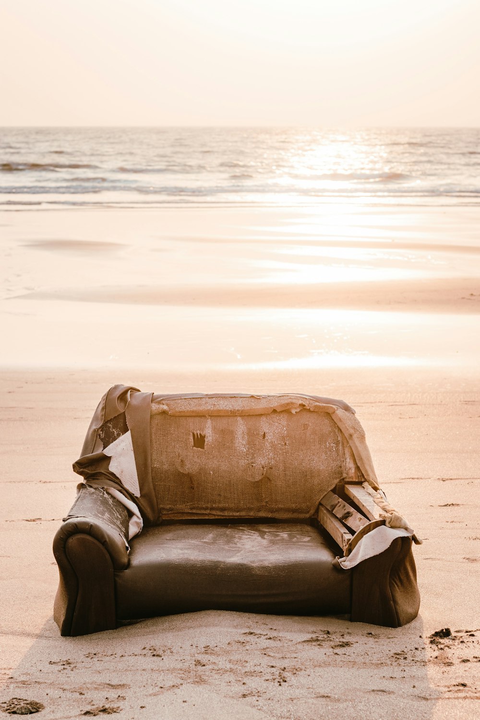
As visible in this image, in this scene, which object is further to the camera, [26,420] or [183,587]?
[26,420]

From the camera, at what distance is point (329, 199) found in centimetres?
2672

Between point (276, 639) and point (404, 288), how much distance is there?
950 centimetres

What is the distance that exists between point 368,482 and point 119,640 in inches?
61.3

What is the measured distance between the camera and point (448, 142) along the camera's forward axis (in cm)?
6488

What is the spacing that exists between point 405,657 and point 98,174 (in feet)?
113

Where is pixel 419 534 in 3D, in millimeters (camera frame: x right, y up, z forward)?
(1099, -1067, 4703)

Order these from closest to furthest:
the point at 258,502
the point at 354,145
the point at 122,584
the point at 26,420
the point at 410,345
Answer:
the point at 122,584 → the point at 258,502 → the point at 26,420 → the point at 410,345 → the point at 354,145

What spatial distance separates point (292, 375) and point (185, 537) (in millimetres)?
4061

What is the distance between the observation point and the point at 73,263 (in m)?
14.1

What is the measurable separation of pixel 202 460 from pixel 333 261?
425 inches

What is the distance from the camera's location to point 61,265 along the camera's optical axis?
13820 millimetres

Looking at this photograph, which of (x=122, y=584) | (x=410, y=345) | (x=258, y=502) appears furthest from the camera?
(x=410, y=345)

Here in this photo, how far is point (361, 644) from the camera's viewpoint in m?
3.32

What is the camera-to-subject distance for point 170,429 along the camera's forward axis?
425cm

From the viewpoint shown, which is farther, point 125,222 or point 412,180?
point 412,180

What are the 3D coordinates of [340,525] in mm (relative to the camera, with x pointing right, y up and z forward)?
(502, -825, 3838)

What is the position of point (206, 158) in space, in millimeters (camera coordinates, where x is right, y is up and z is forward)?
(-1963, 11680, 44625)

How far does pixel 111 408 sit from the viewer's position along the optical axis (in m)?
4.28

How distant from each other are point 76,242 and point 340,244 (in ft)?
18.5

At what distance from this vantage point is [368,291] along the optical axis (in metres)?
12.0

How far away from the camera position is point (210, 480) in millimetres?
4203

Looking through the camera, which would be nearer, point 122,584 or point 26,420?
point 122,584
